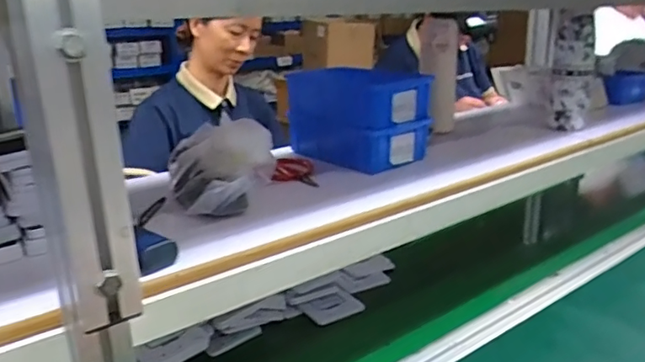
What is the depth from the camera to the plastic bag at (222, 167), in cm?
62.1
